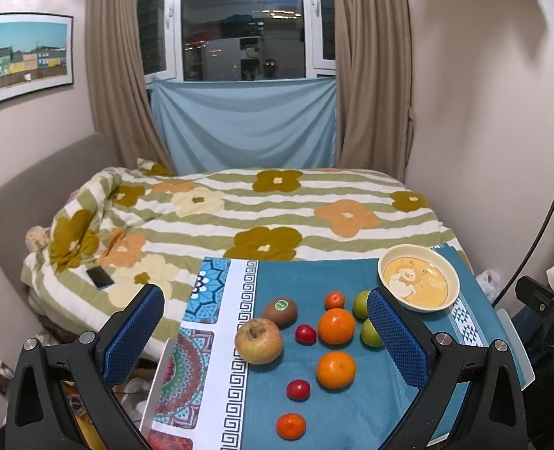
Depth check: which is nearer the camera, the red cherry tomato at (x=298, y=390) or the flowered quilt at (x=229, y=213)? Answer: red cherry tomato
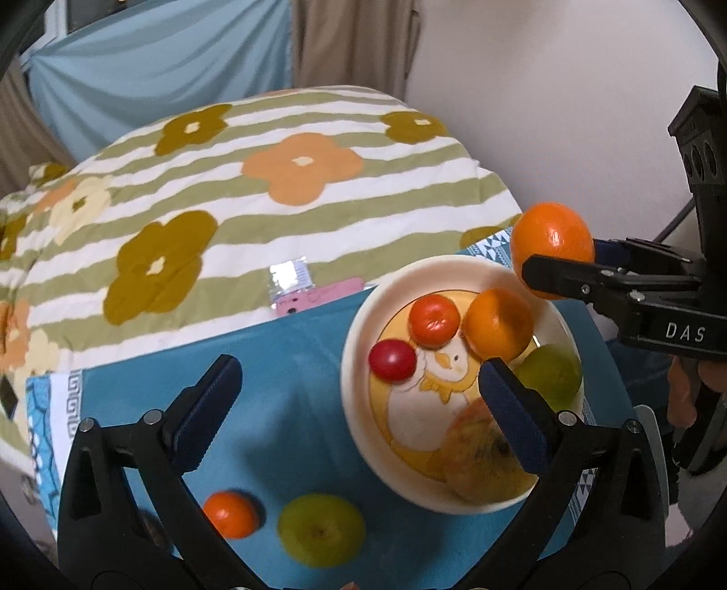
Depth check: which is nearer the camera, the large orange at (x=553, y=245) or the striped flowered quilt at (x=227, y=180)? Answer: large orange
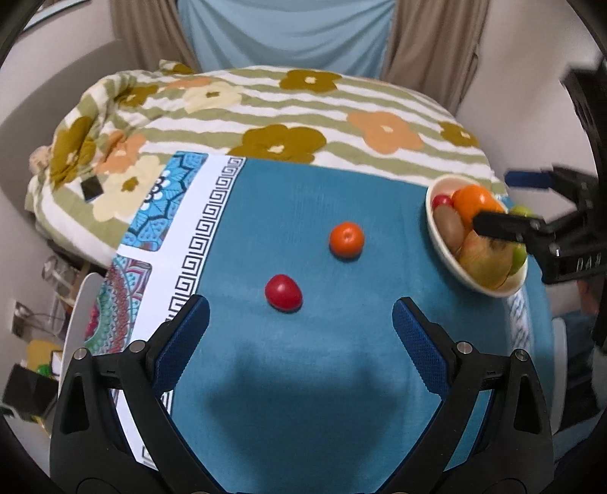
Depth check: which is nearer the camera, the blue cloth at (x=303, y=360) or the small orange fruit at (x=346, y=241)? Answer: blue cloth
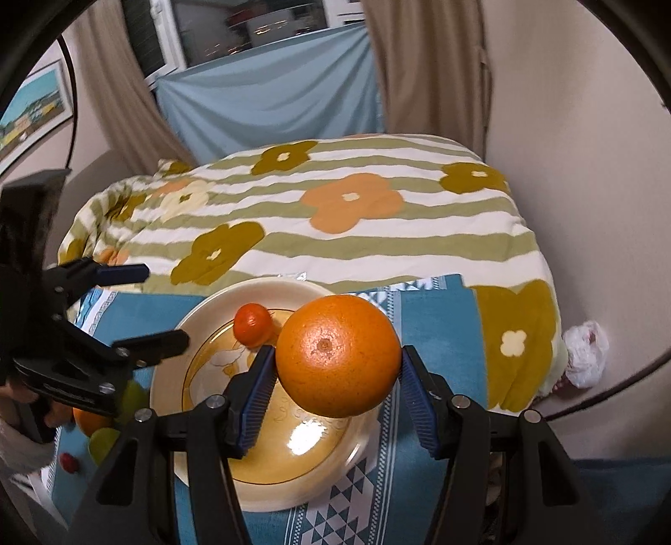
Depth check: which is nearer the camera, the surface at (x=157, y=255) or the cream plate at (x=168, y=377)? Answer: cream plate at (x=168, y=377)
